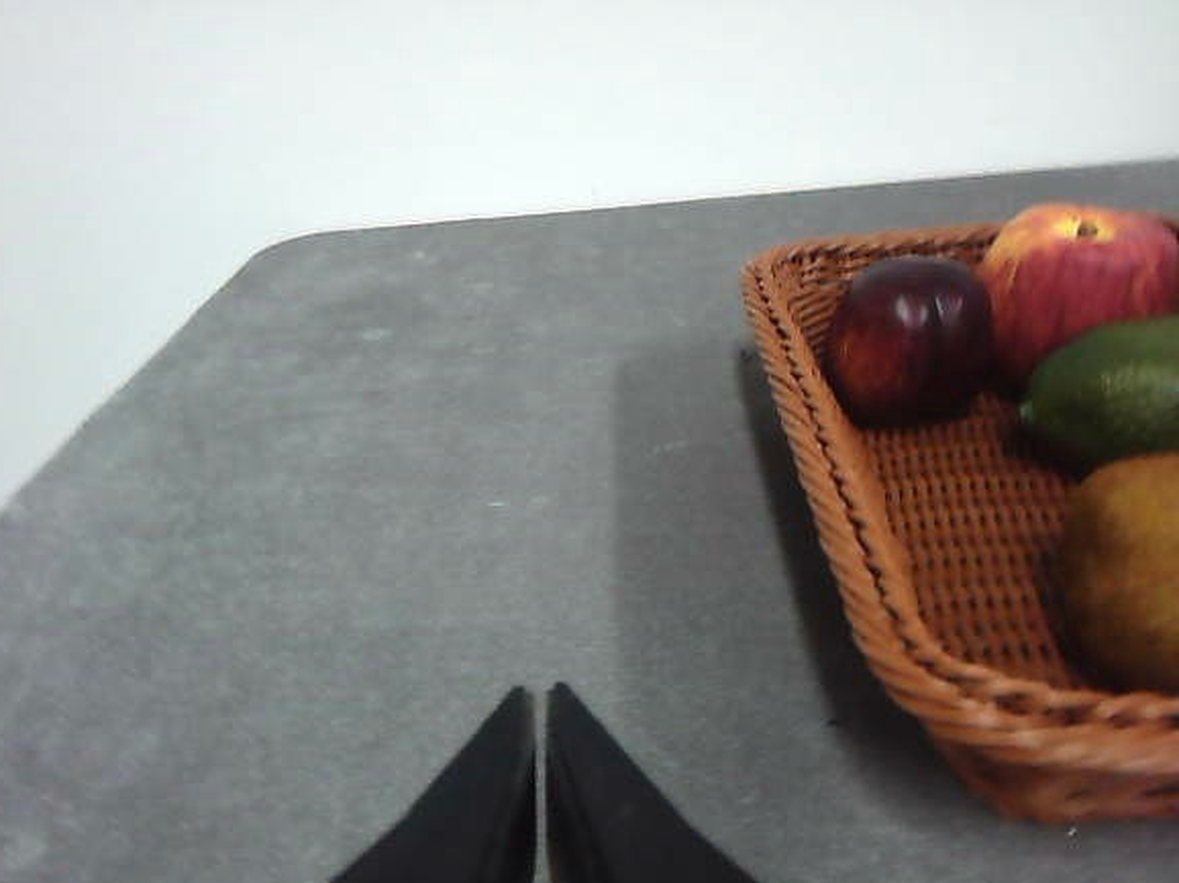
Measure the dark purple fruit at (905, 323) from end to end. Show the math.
Actual size ≈ 6.4 cm
Edges: (901, 258), (913, 422)
Size in pixels = sqrt((913 - 901)^2 + (422 - 258)^2) = 164 px
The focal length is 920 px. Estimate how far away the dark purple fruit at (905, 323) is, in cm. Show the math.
Distance = focal length * actual size / size in pixels = 920 * 6.4 / 164 = 35.9 cm
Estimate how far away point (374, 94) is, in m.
0.667
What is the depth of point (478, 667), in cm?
29.9
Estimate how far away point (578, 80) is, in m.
0.656
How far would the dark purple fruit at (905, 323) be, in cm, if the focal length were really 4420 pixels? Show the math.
Distance = focal length * actual size / size in pixels = 4420 * 6.4 / 164 = 172.5 cm
